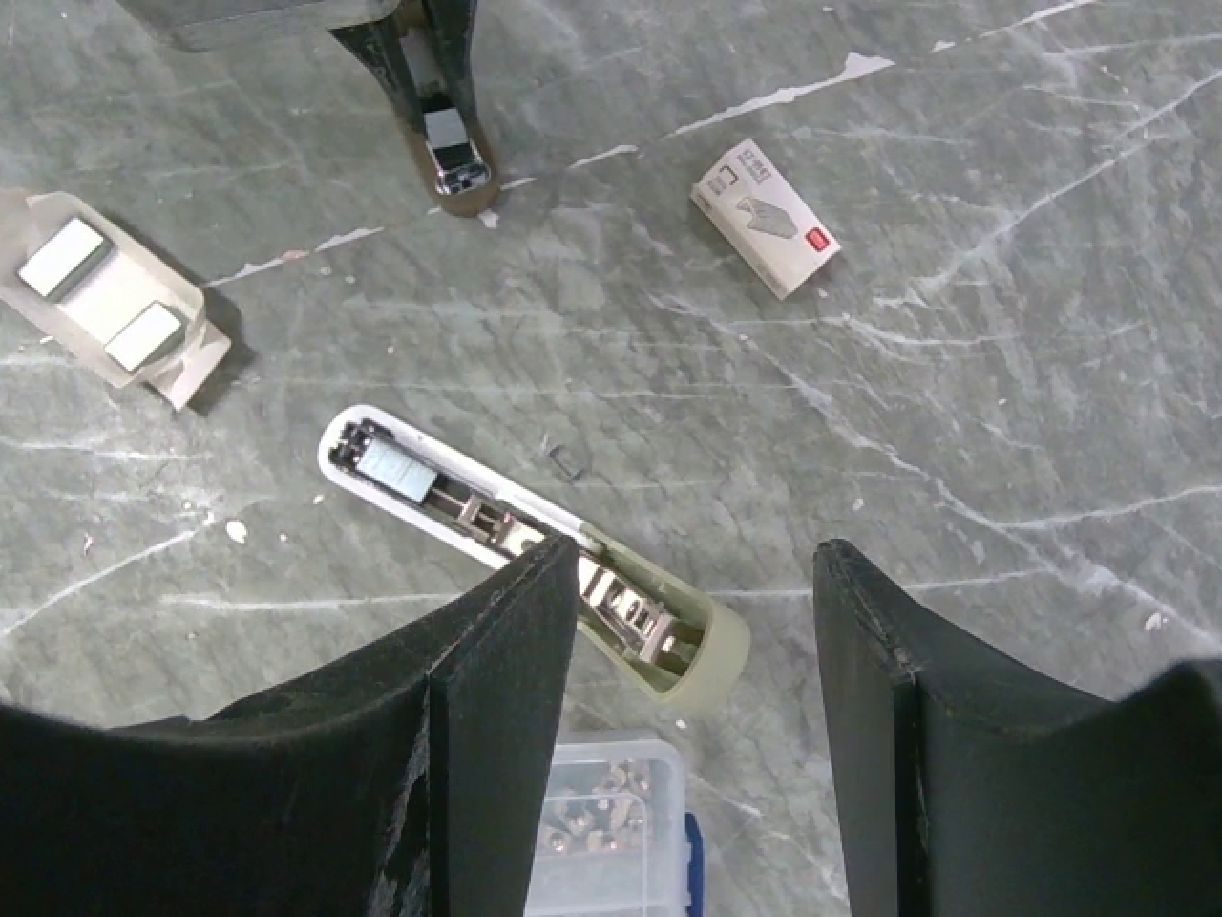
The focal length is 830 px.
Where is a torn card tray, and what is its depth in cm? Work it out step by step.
Pixel: (73, 272)
Edges: (54, 339), (134, 239)
Size in pixels = sqrt((134 - 54)^2 + (339 - 239)^2) = 128 px
Physical size ≈ 4.2 cm
Distance = focal length * physical size / size in pixels = 830 * 4.2 / 128 = 27.2 cm
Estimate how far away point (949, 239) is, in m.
0.34
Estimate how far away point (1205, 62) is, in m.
0.37
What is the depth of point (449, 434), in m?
0.30
